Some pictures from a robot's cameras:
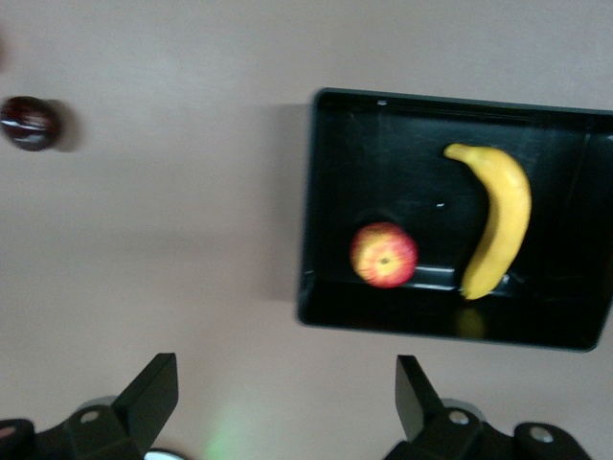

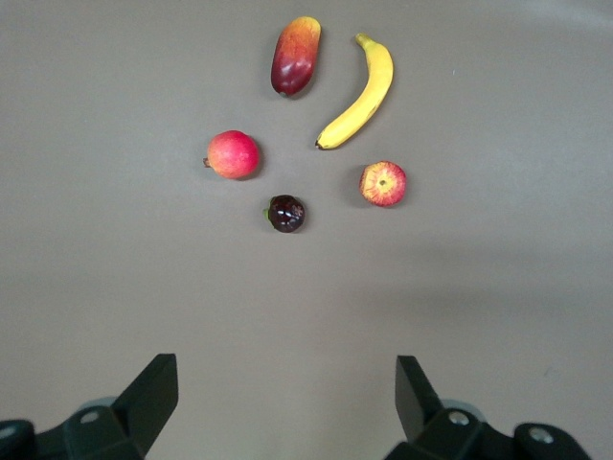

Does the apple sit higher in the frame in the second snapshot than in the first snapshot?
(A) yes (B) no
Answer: A
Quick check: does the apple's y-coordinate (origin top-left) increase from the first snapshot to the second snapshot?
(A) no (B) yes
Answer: A
